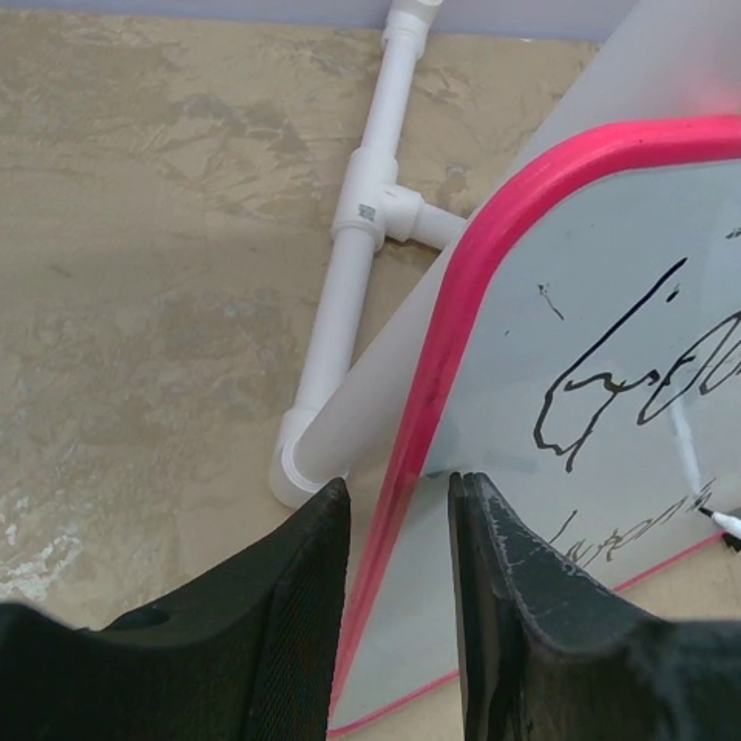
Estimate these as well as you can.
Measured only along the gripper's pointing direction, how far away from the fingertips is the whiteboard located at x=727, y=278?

about 3.3 centimetres

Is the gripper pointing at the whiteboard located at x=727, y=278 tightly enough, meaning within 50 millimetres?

no

